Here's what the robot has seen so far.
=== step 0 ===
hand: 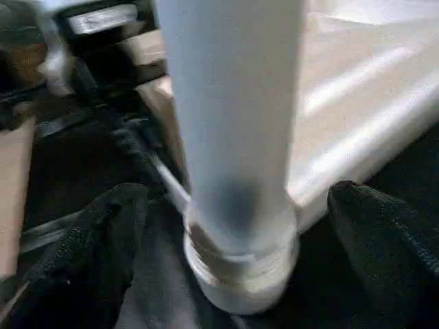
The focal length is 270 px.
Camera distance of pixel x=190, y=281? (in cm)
The camera is separated from pixel x=190, y=281 by 16.7 cm.
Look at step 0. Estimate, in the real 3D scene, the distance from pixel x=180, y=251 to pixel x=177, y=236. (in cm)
The distance separating pixel x=180, y=251 and pixel x=177, y=236 is roughly 1.3 cm.
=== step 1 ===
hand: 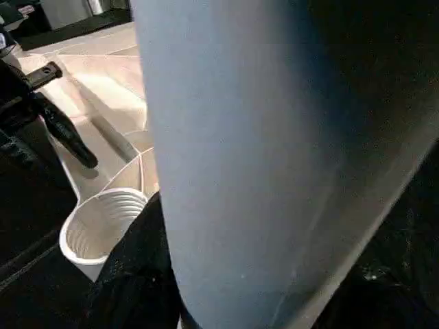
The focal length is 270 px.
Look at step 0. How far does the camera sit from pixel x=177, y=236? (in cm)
Looking through the camera, pixel x=177, y=236 is about 19.2 cm away.
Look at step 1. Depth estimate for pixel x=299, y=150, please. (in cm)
The z-distance from the camera to pixel x=299, y=150 is 4.4 cm.
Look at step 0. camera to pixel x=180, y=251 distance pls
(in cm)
The depth of pixel x=180, y=251 is 18.3 cm.
